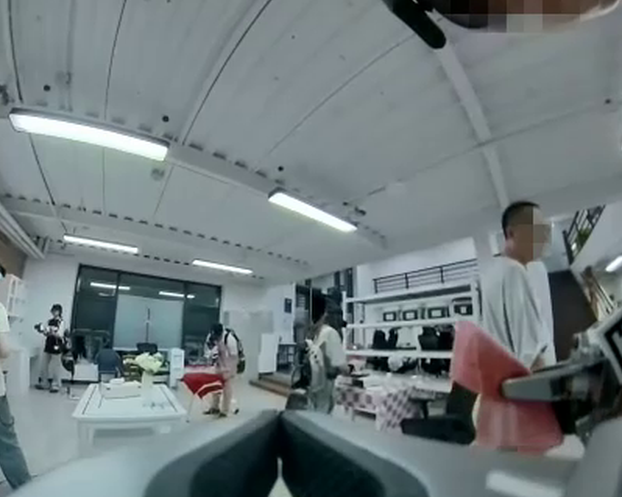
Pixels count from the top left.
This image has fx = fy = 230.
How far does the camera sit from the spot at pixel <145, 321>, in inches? 152.2
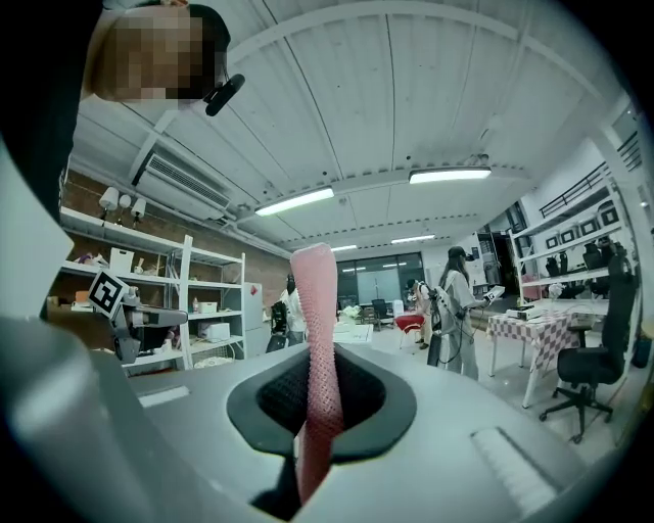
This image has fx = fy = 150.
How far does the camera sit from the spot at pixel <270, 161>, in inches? 66.4
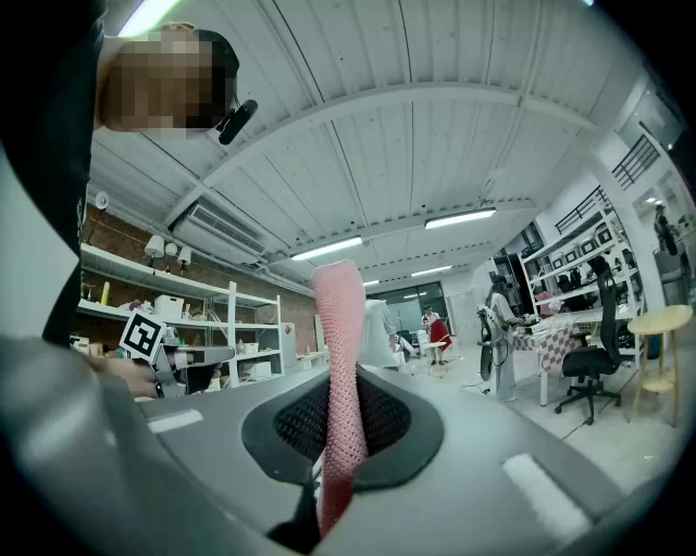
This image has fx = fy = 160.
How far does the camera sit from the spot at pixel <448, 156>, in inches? 57.2
